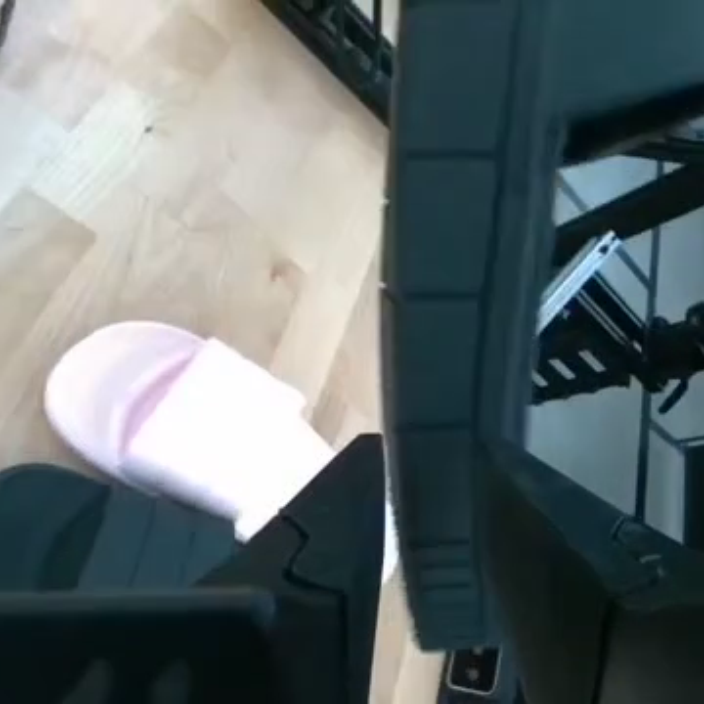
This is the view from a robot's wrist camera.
[request] If the robot picked up the shelved pink slide near (182, 419) and carried it over to the black slide near (59, 530), would it move up or down in the image?
a: up
b: down
[reply] b
[request] Would the gripper be moving away from the shelved pink slide near (182, 419) if it shifted to the right?
a: Yes
b: No
[reply] a
[request] With the shelved pink slide near (182, 419) as the goal, is the required motion of the black slide near (59, 530) to the left or to the right in the image?
a: left
b: right
[reply] b
[request] Does forward motion of 50 cm put the gripper's fingertips on the far side of the point level with the shelved pink slide near (182, 419)?
a: No
b: Yes
[reply] b
